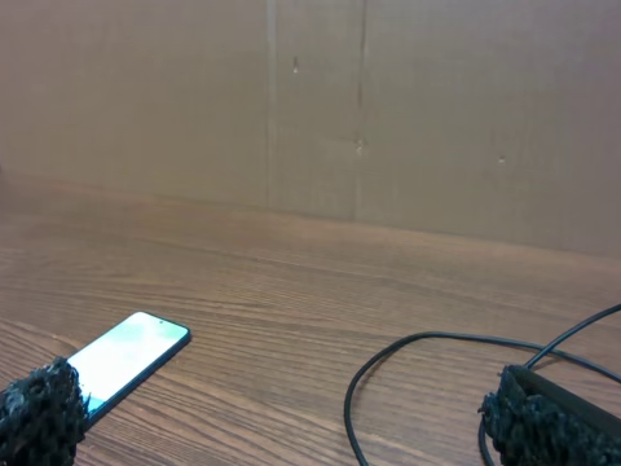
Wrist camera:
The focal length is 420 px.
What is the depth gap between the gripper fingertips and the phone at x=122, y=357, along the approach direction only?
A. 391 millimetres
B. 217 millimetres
B

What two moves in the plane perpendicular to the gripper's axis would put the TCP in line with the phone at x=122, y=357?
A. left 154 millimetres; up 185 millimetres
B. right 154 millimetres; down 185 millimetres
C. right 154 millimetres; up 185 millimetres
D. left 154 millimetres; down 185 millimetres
D

